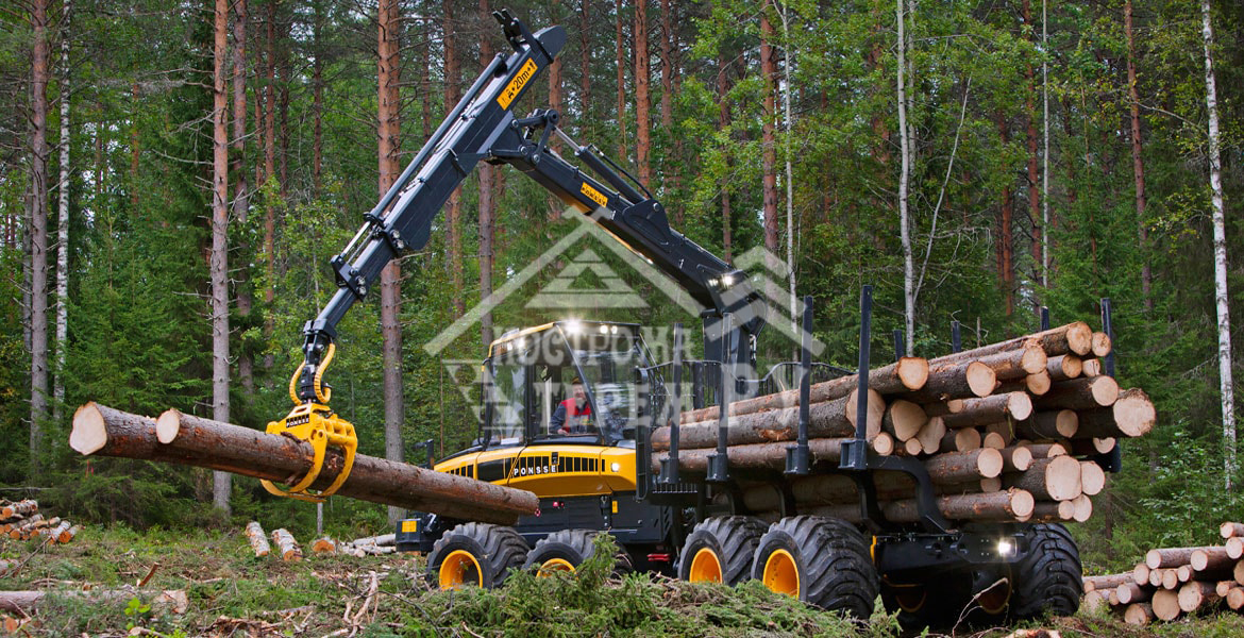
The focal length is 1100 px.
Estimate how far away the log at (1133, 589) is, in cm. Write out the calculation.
Edge pixels: (1115, 591), (1150, 591)
Physical size ≈ 34.0 cm
Size in pixels = 1150 − 1115 = 35 px
Depth = focal length × physical size / size in pixels = 1100 × 34.0 / 35 = 1068.6 cm
